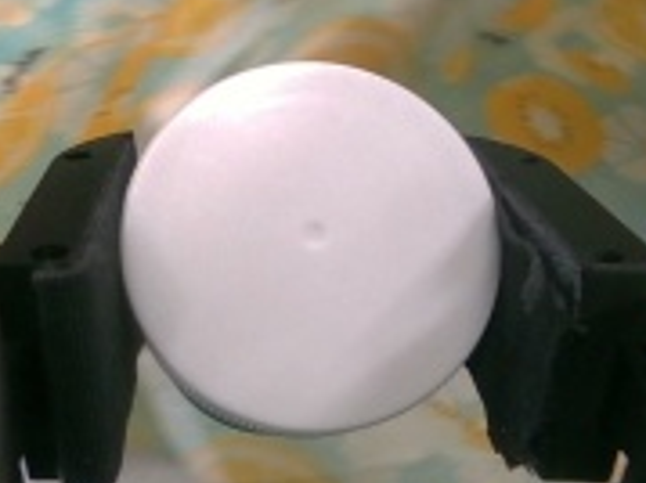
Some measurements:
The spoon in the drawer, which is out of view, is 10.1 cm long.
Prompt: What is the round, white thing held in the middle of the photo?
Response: A lid or cap

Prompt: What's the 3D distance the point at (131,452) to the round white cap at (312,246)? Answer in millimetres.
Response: 166 mm.

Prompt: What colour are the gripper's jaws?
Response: The gripper's jaws are black.

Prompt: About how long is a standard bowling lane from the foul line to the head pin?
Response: About 18 metres (60 feet)

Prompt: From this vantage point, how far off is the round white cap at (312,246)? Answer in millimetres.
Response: 84 mm.

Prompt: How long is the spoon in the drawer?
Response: The spoon in the drawer is 10.1 cm long.

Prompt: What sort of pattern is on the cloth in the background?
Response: A print of fruit slices

